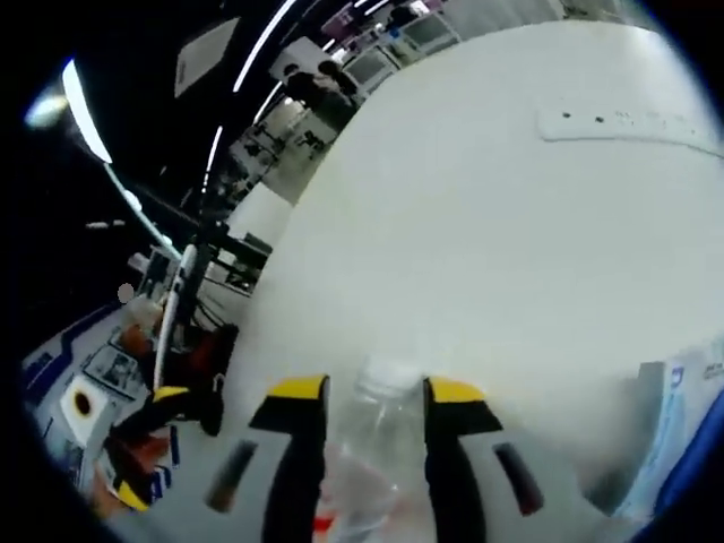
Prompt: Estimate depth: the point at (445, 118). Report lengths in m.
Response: 0.240

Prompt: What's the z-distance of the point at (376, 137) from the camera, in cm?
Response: 35.2

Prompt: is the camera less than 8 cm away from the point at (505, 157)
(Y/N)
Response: N

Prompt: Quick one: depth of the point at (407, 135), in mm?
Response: 280

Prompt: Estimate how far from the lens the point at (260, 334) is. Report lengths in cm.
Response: 31.4

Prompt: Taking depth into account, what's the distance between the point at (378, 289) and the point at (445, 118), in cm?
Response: 23.0

